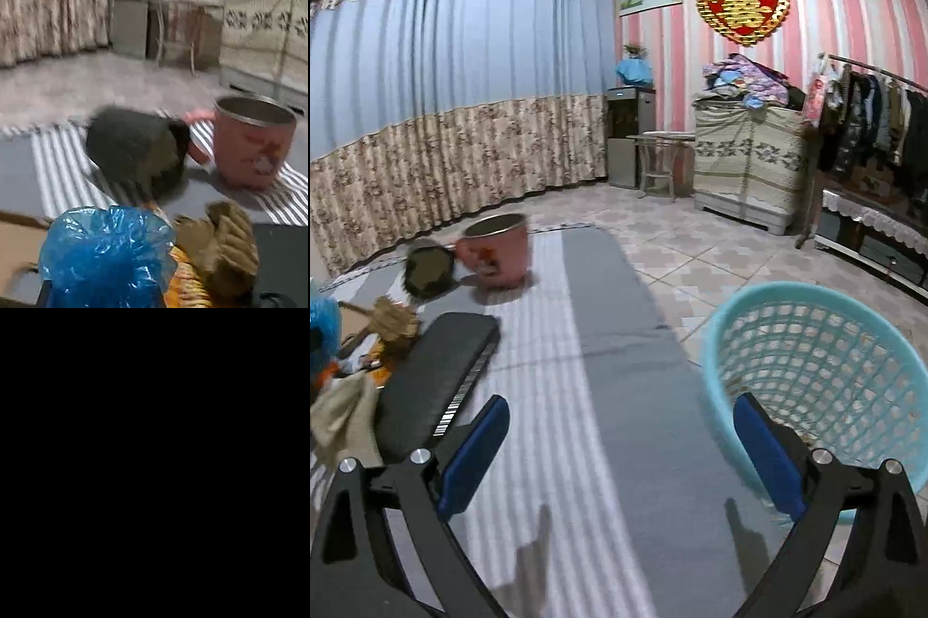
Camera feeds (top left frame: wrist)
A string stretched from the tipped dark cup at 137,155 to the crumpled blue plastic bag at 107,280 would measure 15.6 cm.
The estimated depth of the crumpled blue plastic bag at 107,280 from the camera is 10.2 cm.
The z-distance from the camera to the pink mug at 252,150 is 27.6 cm.
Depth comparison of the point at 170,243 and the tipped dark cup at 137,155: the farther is the tipped dark cup at 137,155.
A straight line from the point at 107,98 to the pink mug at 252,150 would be 166.4 cm long.
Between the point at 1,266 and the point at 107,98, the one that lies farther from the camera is the point at 107,98.
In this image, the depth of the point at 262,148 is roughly 27.4 cm.
